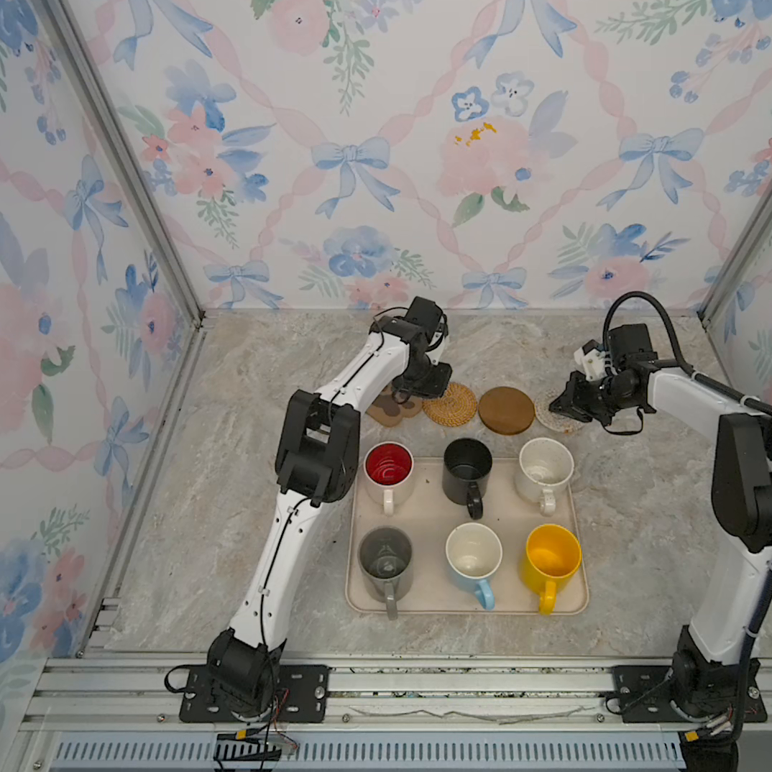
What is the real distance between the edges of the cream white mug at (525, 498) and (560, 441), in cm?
11.6
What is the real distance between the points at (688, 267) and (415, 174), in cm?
63.2
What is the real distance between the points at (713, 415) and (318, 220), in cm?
79.6
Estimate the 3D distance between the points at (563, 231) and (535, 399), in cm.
35.2
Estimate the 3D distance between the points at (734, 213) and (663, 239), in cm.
13.5
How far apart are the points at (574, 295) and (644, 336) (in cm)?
41.6
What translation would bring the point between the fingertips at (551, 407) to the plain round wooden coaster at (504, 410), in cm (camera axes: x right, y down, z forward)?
-7.8, 1.0, 5.8
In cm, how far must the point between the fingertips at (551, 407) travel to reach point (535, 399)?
8.0
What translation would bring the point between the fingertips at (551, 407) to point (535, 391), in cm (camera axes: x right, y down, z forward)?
-0.9, -2.7, 9.5
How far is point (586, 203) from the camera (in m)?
1.05
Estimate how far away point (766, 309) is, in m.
1.05
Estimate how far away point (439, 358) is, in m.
0.98
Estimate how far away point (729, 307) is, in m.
1.20
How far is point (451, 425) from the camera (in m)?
1.04
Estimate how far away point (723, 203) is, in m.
1.05
